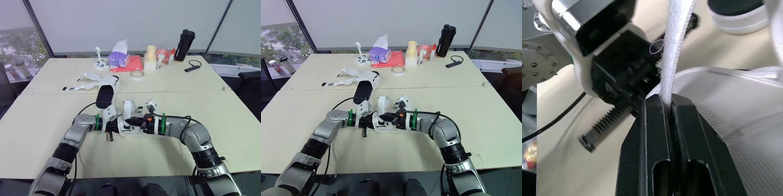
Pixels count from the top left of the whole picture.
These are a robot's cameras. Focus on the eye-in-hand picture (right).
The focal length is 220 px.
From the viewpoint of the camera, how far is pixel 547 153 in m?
0.270

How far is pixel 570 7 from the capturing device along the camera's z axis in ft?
0.317

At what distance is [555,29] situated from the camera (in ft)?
0.384

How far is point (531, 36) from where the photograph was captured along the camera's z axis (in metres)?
0.171

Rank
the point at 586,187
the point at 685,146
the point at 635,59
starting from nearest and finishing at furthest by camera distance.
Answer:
the point at 685,146, the point at 635,59, the point at 586,187

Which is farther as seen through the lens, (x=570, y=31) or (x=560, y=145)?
(x=560, y=145)

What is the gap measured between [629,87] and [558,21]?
0.059m

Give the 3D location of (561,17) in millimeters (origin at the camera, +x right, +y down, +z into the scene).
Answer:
(-42, -37, 100)

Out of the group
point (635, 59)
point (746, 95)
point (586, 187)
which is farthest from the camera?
point (586, 187)

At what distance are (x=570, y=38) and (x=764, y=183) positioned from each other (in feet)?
0.352

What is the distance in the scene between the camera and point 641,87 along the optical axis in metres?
0.150

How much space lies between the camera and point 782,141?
0.077 meters

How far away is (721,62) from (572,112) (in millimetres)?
198

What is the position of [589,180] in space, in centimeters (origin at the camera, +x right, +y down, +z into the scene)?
(-6.0, 7.8, 21.0)

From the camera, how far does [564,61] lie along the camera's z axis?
0.666 feet

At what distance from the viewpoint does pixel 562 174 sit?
234mm

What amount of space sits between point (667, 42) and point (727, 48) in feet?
0.520

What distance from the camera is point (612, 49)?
15.1 cm

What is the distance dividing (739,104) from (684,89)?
0.035 meters

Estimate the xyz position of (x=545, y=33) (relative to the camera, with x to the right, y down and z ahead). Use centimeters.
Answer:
(-8.5, -5.2, 17.3)

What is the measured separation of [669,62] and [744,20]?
171mm

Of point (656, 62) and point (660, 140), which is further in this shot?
point (656, 62)

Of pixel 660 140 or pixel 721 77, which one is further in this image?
pixel 721 77
